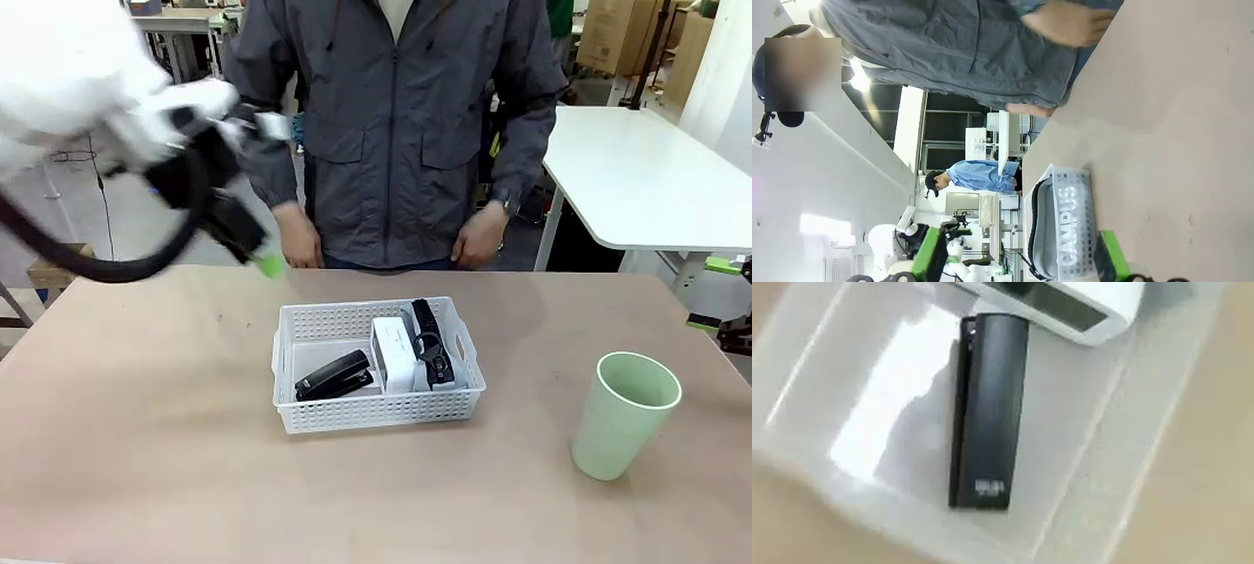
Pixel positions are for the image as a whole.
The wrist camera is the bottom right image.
[INFO] the slanted stapler at (988, 413)_width: 3.9 cm
[INFO] the slanted stapler at (988, 413) length estimate: 11.3 cm
[INFO] distance camera to the basket at (876, 396): 37.1 cm
[INFO] the slanted stapler at (988, 413) depth: 35.3 cm
